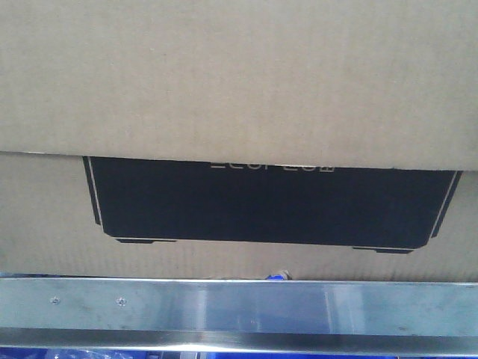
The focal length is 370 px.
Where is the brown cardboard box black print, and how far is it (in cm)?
(116, 160), 24.6 cm
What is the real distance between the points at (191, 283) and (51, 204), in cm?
12.3
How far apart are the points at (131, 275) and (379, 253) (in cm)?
19.9
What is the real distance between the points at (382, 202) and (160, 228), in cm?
16.2
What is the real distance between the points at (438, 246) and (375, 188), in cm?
7.7
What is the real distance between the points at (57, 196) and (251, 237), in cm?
14.3
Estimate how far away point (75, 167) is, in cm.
24.9
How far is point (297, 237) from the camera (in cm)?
27.8
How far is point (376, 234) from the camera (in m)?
0.277
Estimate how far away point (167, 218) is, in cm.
27.0
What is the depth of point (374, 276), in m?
0.298
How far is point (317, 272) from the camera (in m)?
0.297
